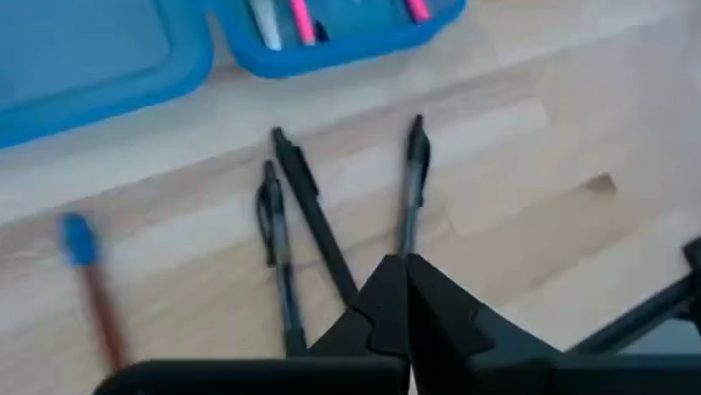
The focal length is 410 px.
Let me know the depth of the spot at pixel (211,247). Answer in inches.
It's 7.9 in away.

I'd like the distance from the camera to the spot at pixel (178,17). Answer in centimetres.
Around 20.5 cm.

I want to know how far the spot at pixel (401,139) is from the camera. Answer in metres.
It's roughly 0.233 m from the lens.

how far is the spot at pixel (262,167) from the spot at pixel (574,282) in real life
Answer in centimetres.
Roughly 19.7 cm.

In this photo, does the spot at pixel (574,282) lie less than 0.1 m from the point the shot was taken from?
No.

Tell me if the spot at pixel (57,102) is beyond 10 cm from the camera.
Yes.

